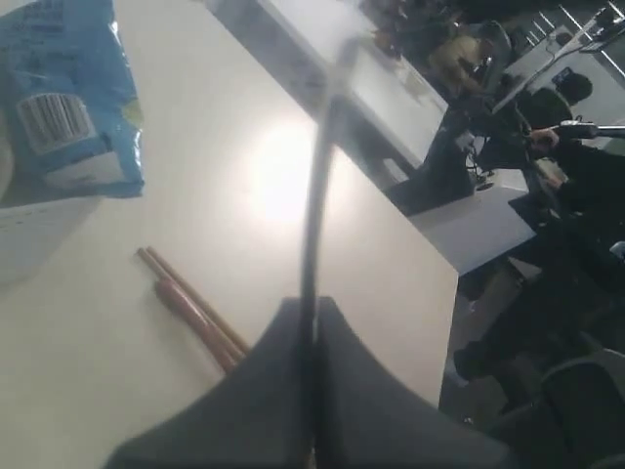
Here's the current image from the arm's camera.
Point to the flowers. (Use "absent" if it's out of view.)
absent
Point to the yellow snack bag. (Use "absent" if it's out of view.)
absent
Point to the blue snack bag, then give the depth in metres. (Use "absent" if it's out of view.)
x=68, y=98, 0.25 m
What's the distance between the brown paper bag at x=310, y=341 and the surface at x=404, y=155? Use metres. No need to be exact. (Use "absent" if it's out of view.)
absent
